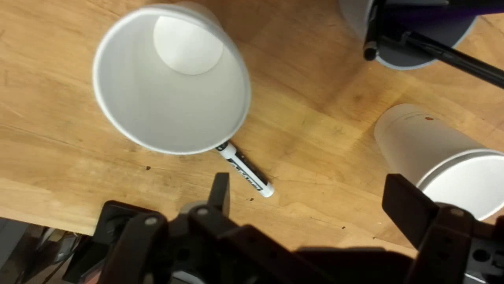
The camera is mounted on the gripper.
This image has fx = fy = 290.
The white cup @ (x=172, y=82) or the marker @ (x=228, y=151): which one is farther away from the camera? -> the marker
gripper aperture needed for the white cup @ (x=172, y=82)? Roughly is fine. -> 9 cm
